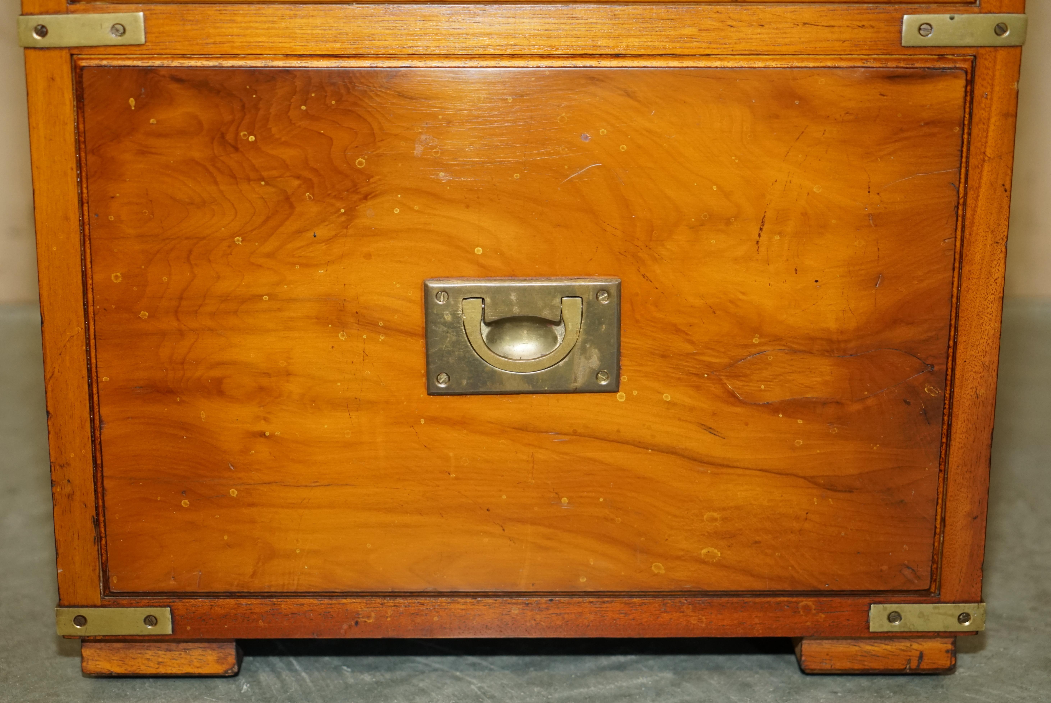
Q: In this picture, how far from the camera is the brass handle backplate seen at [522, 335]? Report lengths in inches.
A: That's 27.2 in.
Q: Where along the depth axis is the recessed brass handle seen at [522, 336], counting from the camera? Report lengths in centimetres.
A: 69.0 cm.
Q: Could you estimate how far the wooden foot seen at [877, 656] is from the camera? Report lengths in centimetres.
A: It's roughly 70.9 cm from the lens.
